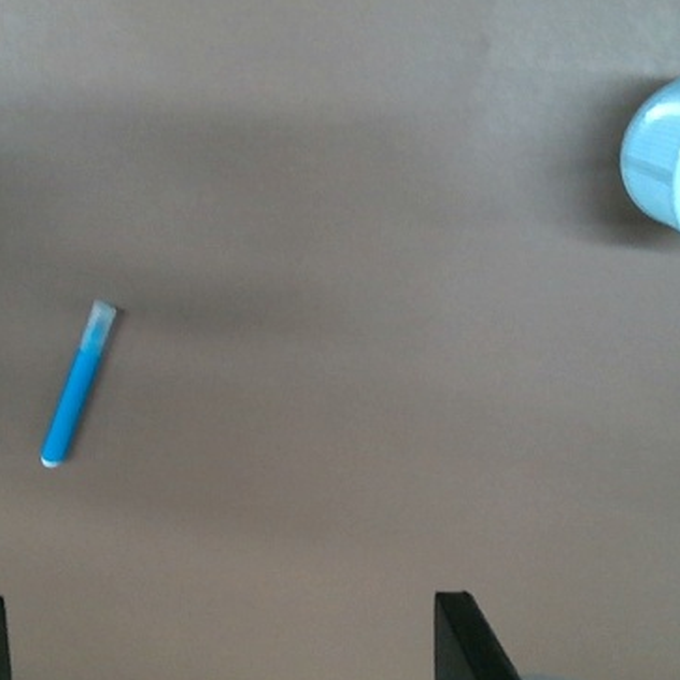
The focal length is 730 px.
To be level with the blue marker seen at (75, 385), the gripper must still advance 33.8 centimetres.
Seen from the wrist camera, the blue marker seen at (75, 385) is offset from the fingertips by 12.0 centimetres to the left.
